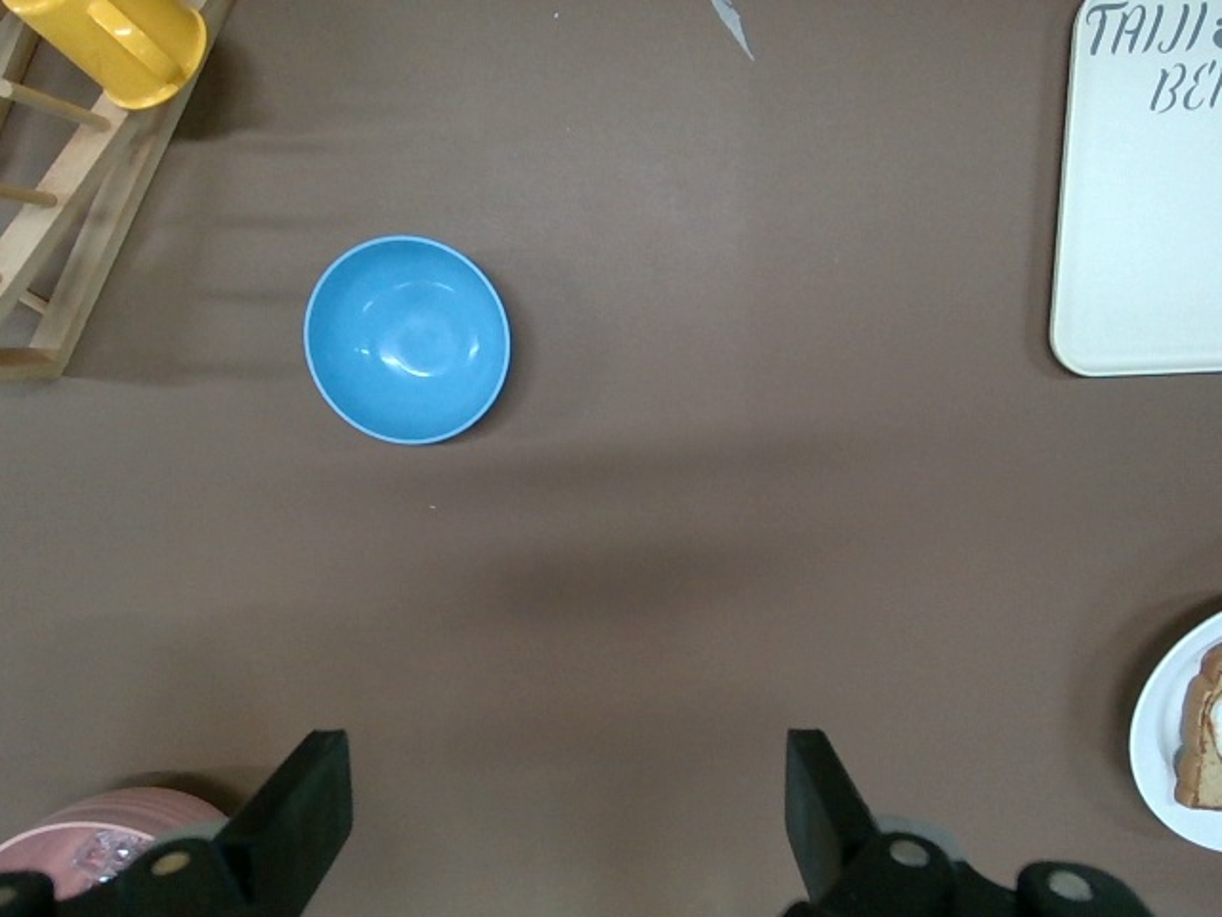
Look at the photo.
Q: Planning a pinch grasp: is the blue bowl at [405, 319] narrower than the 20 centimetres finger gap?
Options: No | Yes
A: Yes
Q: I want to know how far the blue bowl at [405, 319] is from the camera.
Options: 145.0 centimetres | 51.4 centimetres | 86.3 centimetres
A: 51.4 centimetres
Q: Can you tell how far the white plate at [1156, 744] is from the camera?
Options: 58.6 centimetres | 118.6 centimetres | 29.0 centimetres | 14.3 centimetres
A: 58.6 centimetres
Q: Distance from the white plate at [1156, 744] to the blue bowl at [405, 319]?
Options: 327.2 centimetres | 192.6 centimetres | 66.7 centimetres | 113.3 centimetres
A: 66.7 centimetres
